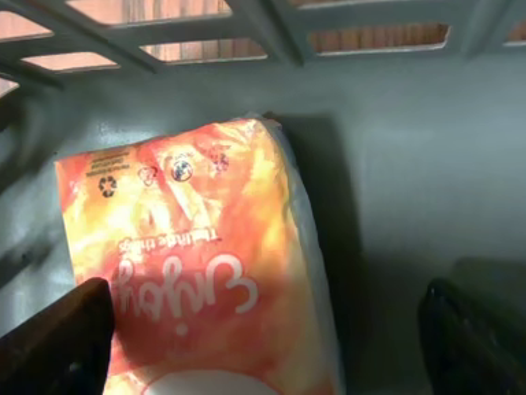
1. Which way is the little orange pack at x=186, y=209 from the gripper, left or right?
left
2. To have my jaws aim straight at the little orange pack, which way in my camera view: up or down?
up
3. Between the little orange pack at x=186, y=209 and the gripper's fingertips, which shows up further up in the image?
the little orange pack at x=186, y=209
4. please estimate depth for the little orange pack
around 3.5 in
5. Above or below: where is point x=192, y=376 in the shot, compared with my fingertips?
below
